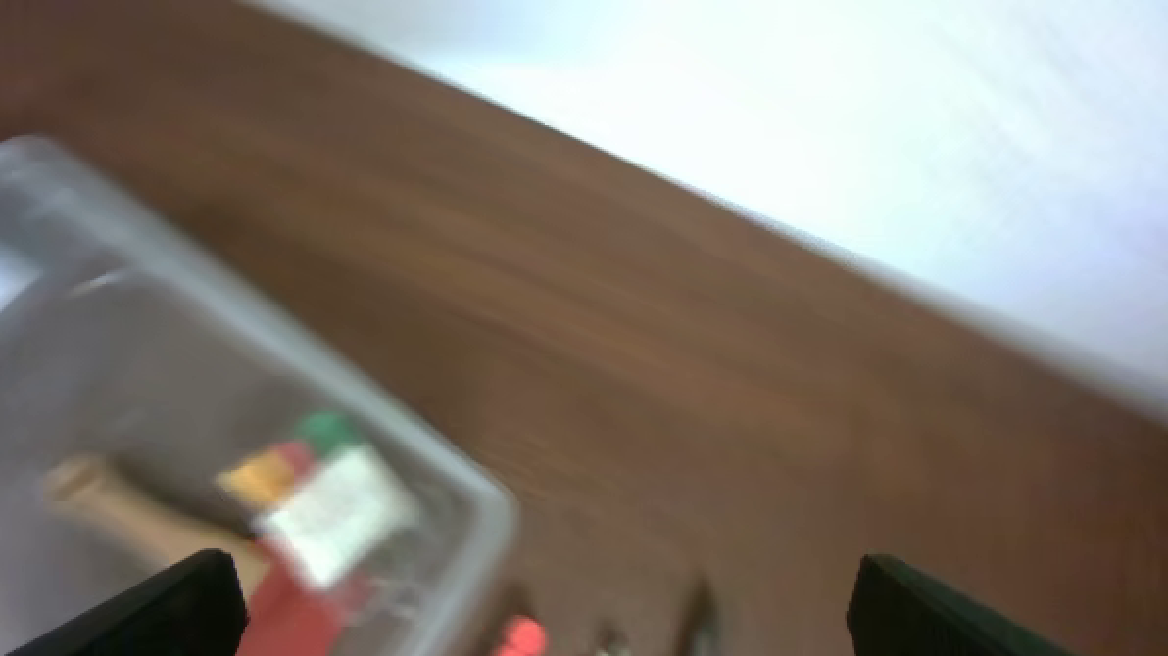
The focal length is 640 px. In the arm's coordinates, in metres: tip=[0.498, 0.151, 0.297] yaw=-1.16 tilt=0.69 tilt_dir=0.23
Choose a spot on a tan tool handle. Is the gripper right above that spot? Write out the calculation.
Tan tool handle: pixel (89, 492)
Spot straight below the gripper: (467, 527)
Offset right in the image ≈ -0.217 m
Offset up in the image ≈ 0.018 m
Image right, in the arm's axes = (cos(yaw), sin(yaw)) = (cos(-1.16), sin(-1.16)) = (0.399, -0.917)
Image up, in the arm's axes = (-sin(yaw), cos(yaw)) = (0.917, 0.399)
Move = offset right × image right + offset up × image up = -0.217 × (0.399, -0.917) + 0.018 × (0.917, 0.399) = (-0.070, 0.206) m
Goal = tip + move = (0.498, 0.151) + (-0.070, 0.206) = (0.428, 0.357) m
Distance to move = √((-0.070)² + 0.206²) = 0.218 m
Lined up (within 0.02 m)? 0.218 ≥ 0.02, so no
